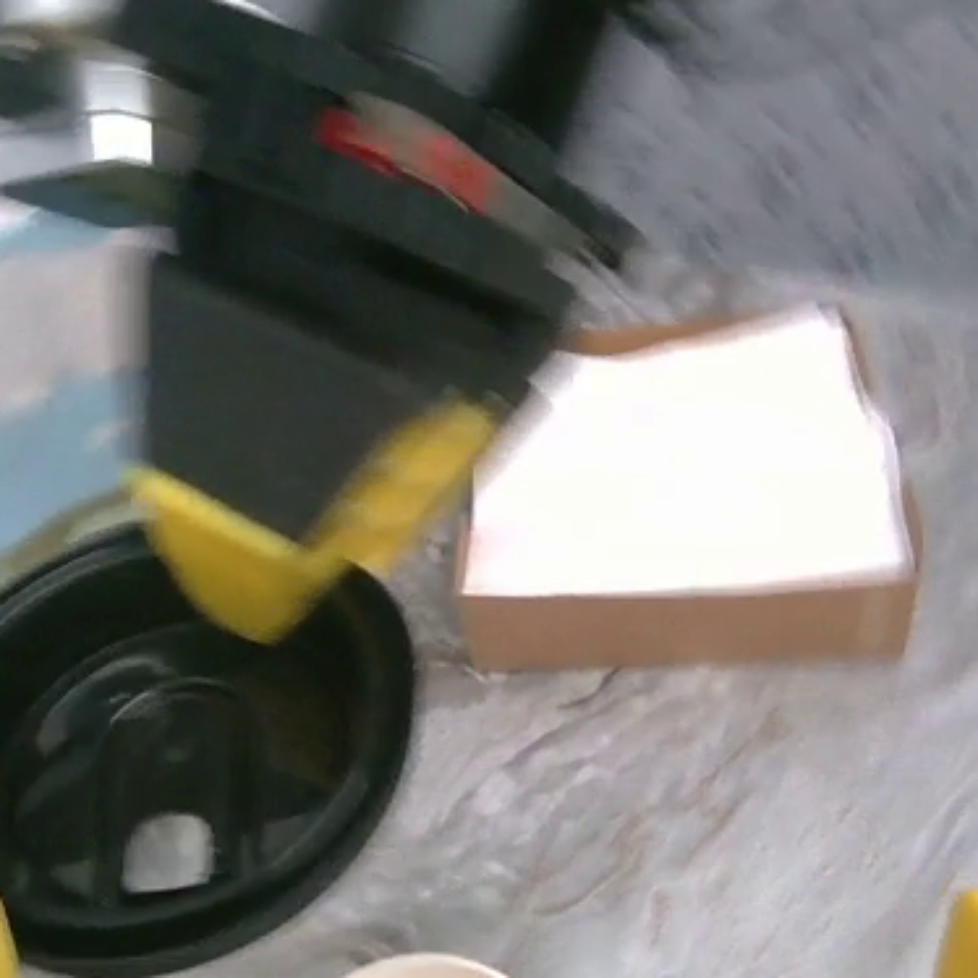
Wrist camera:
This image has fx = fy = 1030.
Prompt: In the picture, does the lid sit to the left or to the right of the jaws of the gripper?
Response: left

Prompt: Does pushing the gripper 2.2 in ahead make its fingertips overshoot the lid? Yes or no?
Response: No

